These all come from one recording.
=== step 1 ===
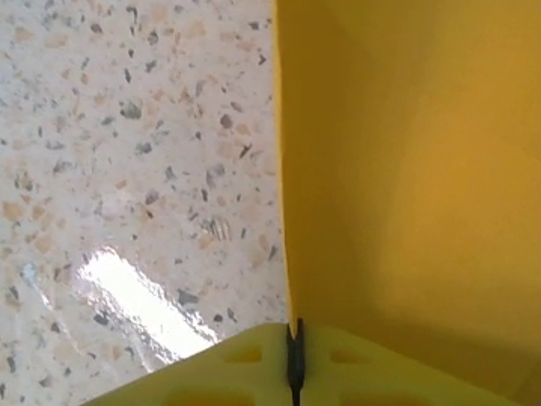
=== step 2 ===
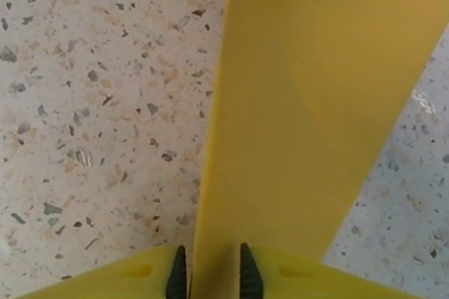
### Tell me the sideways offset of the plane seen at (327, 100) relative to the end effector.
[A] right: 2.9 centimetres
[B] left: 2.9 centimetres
A

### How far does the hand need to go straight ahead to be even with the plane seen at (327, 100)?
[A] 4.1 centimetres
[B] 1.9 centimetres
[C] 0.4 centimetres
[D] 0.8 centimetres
A

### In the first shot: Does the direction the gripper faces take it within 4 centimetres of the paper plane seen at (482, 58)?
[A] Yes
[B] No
B

